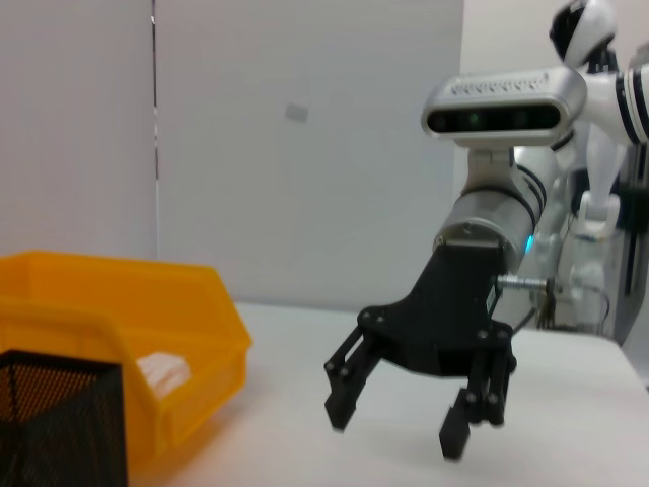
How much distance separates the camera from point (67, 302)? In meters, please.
Approximately 0.541 meters
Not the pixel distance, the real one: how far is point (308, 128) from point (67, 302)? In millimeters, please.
Approximately 386 millimeters
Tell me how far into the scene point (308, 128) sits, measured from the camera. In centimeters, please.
Approximately 79.8 centimeters
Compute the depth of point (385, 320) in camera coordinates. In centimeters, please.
Approximately 38.9 centimeters
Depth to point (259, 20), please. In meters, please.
Approximately 0.792 meters
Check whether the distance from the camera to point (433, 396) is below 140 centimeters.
Yes
